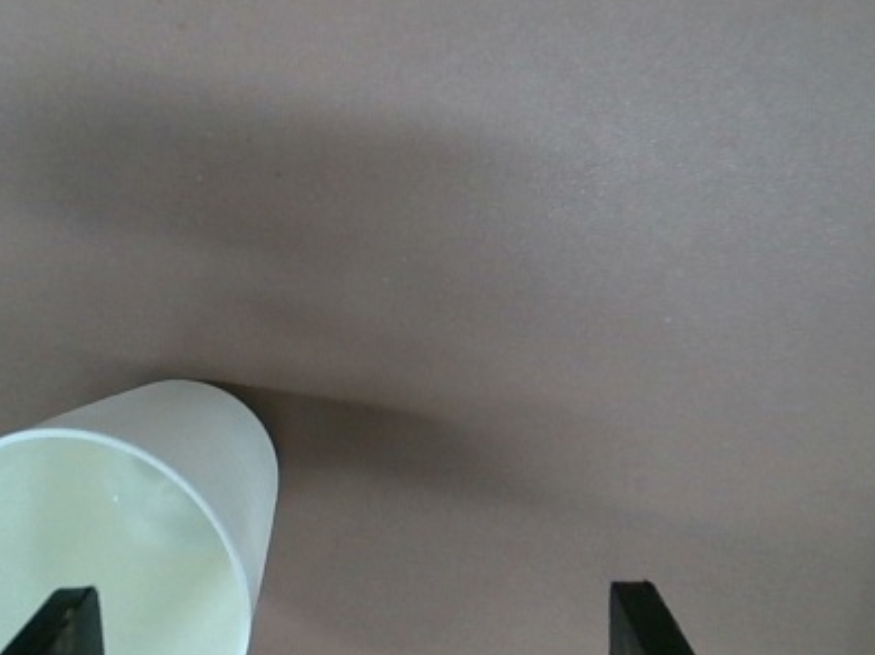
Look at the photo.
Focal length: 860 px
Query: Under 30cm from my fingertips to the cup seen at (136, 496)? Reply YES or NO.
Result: YES
